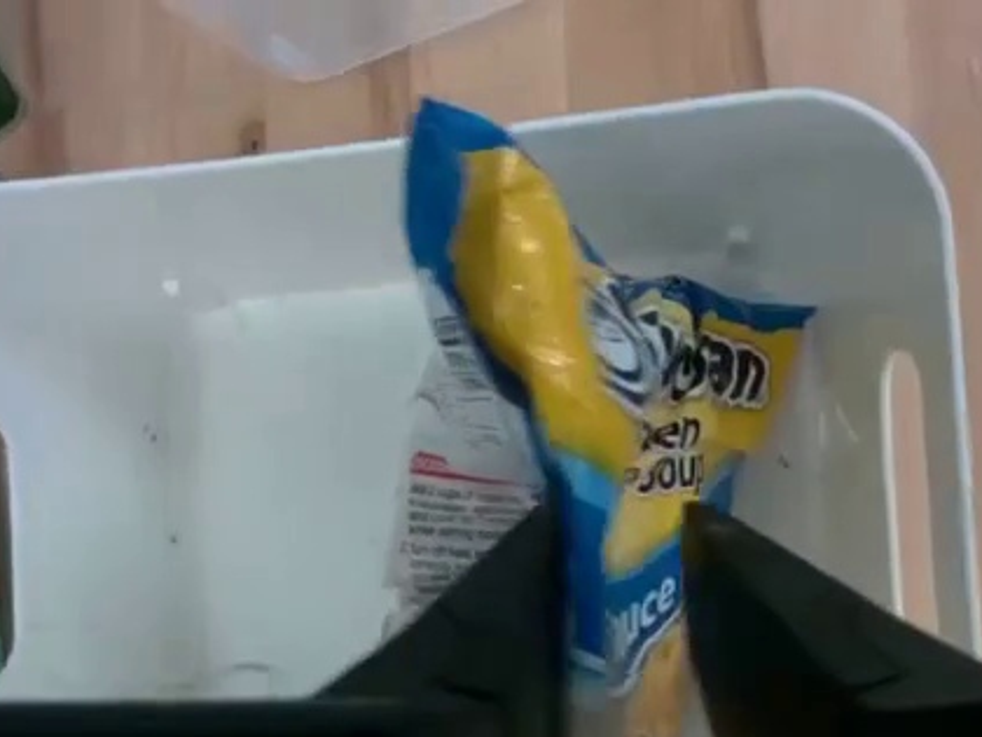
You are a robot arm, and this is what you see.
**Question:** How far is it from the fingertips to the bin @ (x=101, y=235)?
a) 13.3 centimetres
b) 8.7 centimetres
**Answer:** a)

